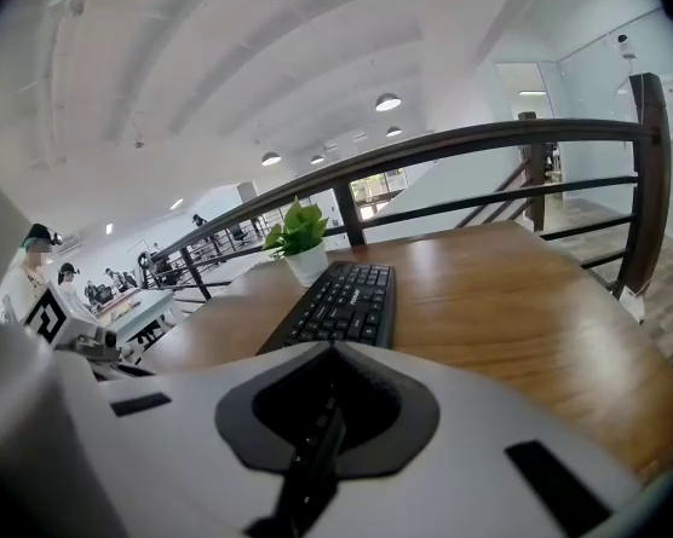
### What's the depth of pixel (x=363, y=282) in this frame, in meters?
0.339 m

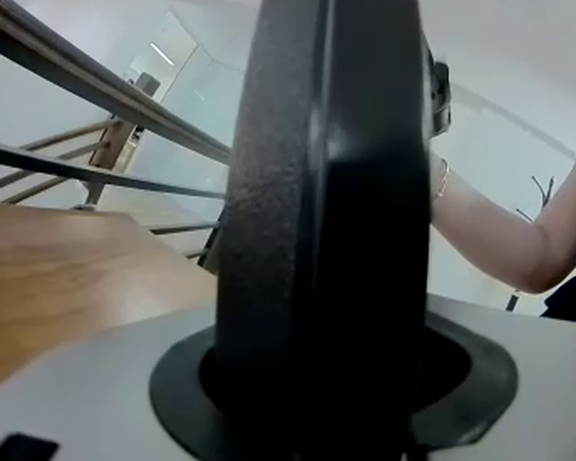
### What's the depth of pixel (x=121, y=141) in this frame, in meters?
1.961 m

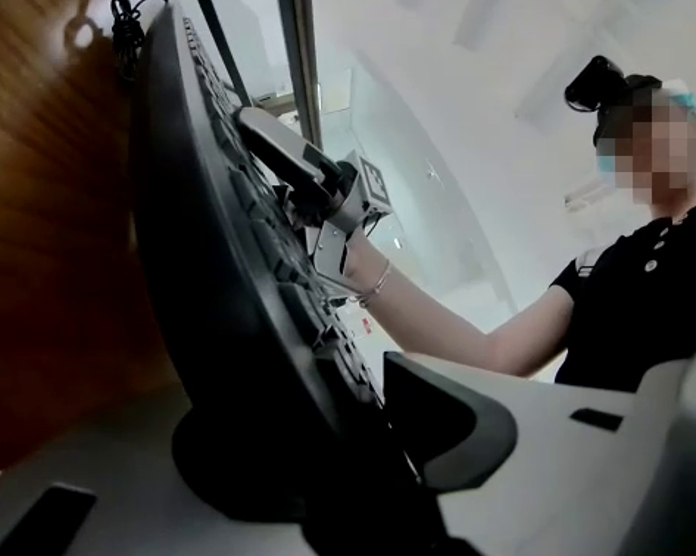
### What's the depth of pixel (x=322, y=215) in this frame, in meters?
0.202 m

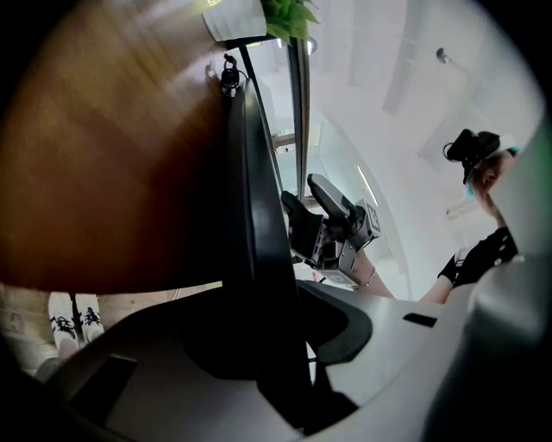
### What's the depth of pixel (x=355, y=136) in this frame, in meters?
1.952 m

